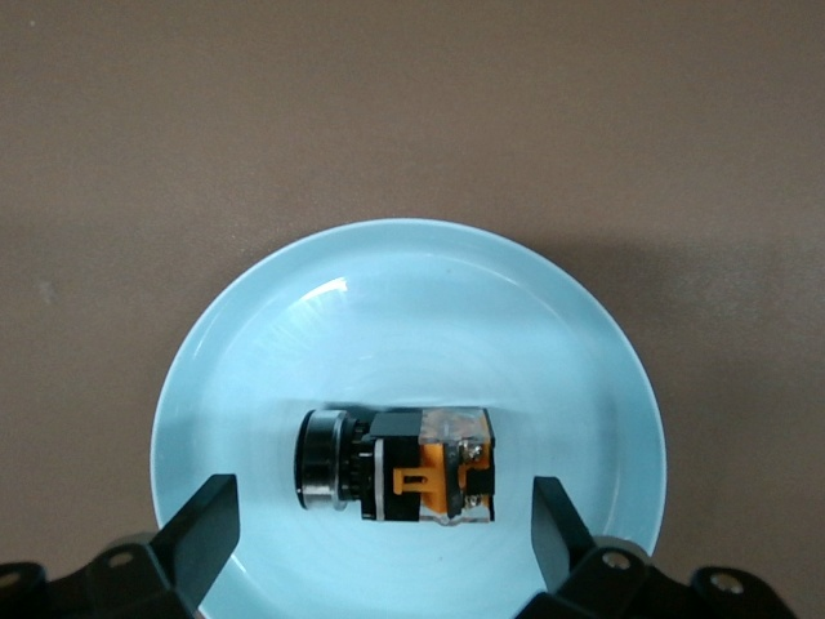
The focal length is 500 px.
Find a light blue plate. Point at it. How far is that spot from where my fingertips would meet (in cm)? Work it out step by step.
Where the fingertips would meet: pixel (385, 504), depth ≈ 16.4 cm
Light blue plate: pixel (388, 312), depth ≈ 18.6 cm
Forward = object depth − fingertip depth = 18.6 − 16.4 = 2.2 cm
Right of the fingertips ≈ 0.0 cm
Down from the fingertips ≈ -6.3 cm
Straight-line distance = √(forward² + right² + down²) = √(2.2² + 0.0² + (-6.3)²) = 6.7 cm
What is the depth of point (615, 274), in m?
0.189
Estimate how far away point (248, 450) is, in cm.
19.3
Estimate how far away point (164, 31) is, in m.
0.188
